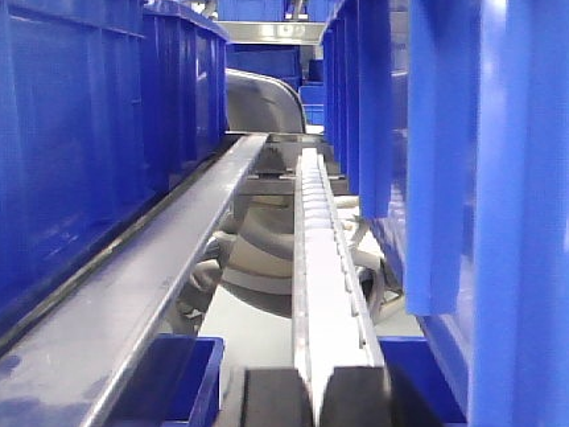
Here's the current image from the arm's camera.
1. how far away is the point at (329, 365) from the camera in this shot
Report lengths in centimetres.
29.3 centimetres
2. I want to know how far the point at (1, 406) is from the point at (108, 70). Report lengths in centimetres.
27.5 centimetres
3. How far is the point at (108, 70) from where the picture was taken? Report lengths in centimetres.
44.2 centimetres
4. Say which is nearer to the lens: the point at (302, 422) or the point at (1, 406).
the point at (302, 422)
